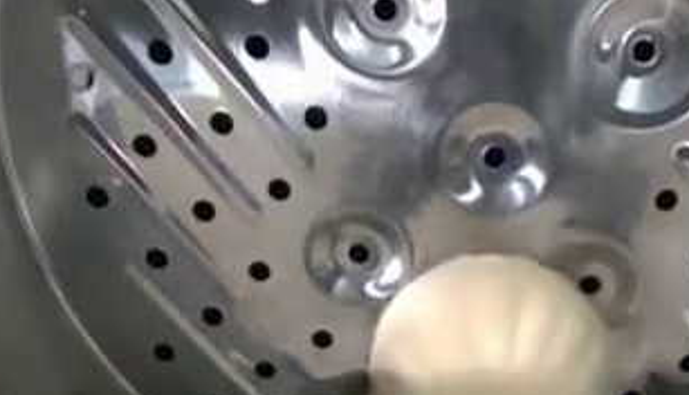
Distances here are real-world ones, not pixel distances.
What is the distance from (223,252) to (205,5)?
0.073m

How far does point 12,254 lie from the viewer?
0.223m

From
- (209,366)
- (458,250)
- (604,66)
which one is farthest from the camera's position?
(209,366)

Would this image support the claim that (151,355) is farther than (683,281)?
Yes

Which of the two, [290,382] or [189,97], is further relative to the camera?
[290,382]

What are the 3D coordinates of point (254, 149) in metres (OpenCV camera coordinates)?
(-0.025, -0.014, 0.222)

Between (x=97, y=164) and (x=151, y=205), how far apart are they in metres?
0.019

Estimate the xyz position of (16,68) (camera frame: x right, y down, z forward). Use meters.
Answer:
(-0.086, -0.034, 0.215)

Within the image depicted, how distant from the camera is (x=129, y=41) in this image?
21.7 cm

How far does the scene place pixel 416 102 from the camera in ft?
0.686

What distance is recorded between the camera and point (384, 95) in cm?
21.0

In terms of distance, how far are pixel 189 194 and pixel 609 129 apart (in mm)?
125

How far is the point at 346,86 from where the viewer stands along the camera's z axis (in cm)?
21.1

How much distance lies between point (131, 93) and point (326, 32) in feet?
0.192

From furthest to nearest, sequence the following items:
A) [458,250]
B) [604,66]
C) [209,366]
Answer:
[209,366]
[458,250]
[604,66]

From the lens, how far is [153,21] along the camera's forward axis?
0.702 feet

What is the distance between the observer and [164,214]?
0.233 metres

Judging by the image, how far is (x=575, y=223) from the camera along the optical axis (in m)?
0.214

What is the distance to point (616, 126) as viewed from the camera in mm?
203

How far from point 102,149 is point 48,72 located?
0.081ft

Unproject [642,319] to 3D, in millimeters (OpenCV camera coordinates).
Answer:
(95, 39, 222)

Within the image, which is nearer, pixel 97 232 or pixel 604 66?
pixel 604 66
